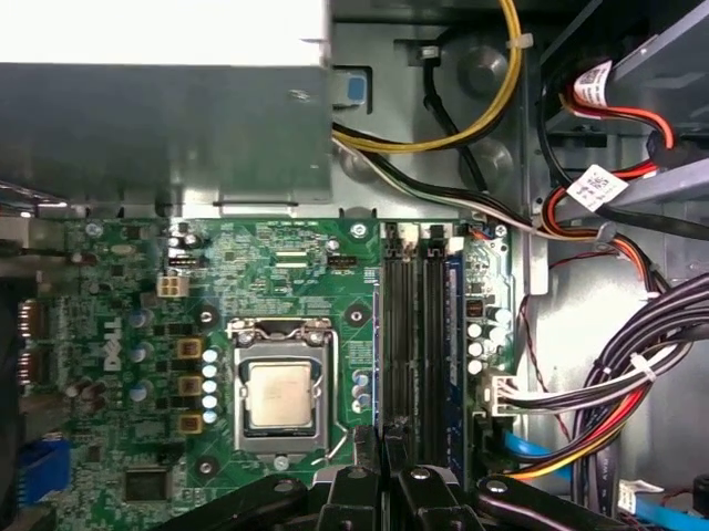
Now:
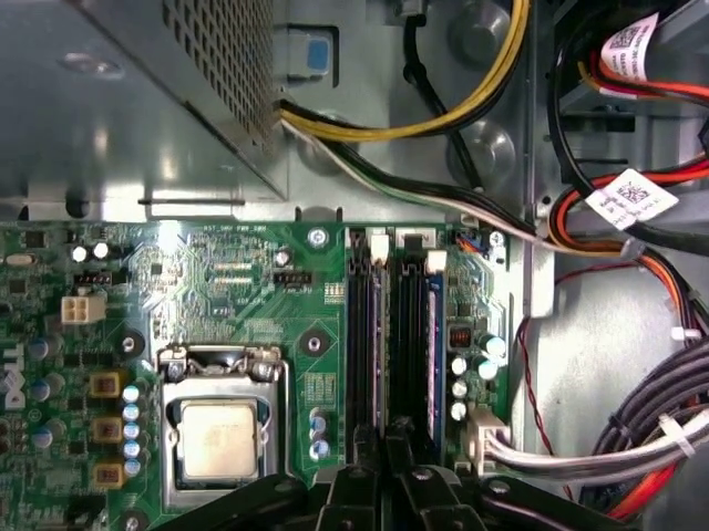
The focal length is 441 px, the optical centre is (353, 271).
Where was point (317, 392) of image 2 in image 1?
[358, 356]
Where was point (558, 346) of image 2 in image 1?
[553, 320]
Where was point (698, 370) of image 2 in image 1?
[657, 316]
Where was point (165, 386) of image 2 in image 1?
[236, 350]
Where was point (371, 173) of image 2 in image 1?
[401, 178]
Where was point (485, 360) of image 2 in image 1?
[495, 327]
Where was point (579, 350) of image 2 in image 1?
[571, 324]
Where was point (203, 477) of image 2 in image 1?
[266, 426]
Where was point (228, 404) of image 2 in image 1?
[288, 364]
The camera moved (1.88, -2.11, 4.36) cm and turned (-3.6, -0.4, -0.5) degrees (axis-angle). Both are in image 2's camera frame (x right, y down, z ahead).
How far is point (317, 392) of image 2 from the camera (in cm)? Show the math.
In image 1: (358, 356)
Lens distortion: small
Without the rotation = (358, 356) rotated by (3.6, 0.4, 0.5) degrees = (360, 328)
Parallax in y = 328 − 392 = -64 px
Pixels from centre = 328 − 271 = 57 px
Depth = (focal length × move down − pixels from centre × move ahead) / parallax = (441 × (-2.11) − 57 × 4.36) / (-64) = (-930.51 − 248.52) / (-64) = -1179.03 / (-64) = 18.4 cm
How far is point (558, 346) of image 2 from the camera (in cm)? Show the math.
In image 1: (553, 320)
Lens distortion: small
Without the rotation = (553, 320) rotated by (3.6, 0.4, 0.5) degrees = (555, 294)
Parallax in y = 294 − 346 = -52 px
Pixels from centre = 294 − 271 = 23 px
Depth = (focal length × move down − pixels from centre × move ahead) / parallax = (441 × (-2.11) − 23 × 4.36) / (-52) = (-930.51 − 100.28) / (-52) = -1030.79 / (-52) = 19.8 cm
